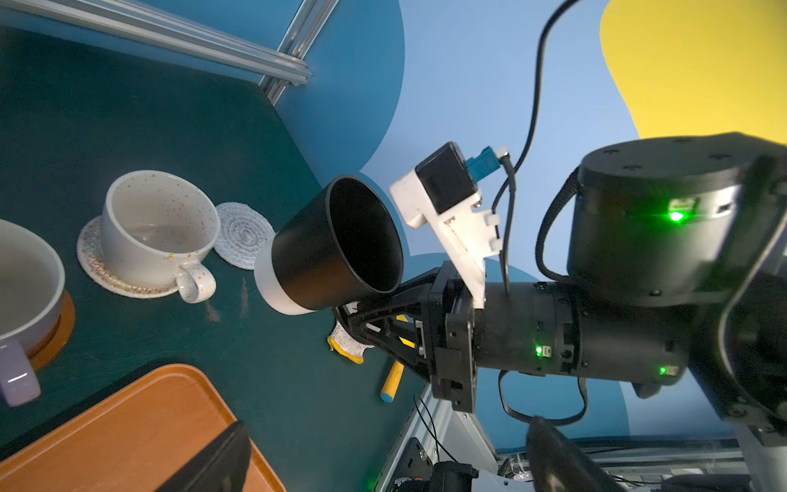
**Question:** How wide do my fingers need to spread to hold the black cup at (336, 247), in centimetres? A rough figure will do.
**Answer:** Looks like 8 centimetres.

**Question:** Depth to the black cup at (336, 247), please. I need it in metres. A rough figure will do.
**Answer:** I'd estimate 0.17 metres.

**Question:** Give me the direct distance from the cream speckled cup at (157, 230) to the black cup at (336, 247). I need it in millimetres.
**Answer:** Just about 296 millimetres.

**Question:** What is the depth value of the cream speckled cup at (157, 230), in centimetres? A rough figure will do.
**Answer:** It's about 33 centimetres away.

